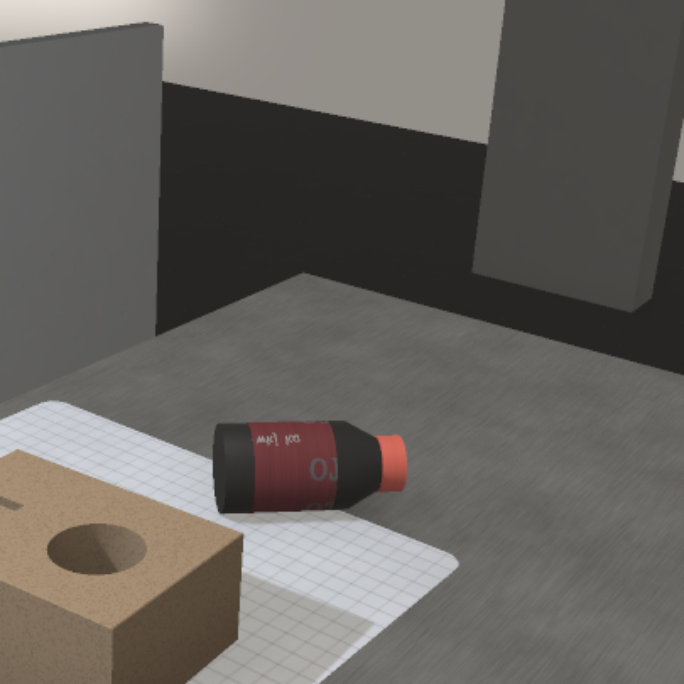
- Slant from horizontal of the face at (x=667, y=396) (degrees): 0°
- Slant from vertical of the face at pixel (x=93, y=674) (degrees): 0°
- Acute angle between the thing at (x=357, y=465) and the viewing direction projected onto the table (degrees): 75°
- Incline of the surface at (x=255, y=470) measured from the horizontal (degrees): 66°
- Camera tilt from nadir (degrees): 69°
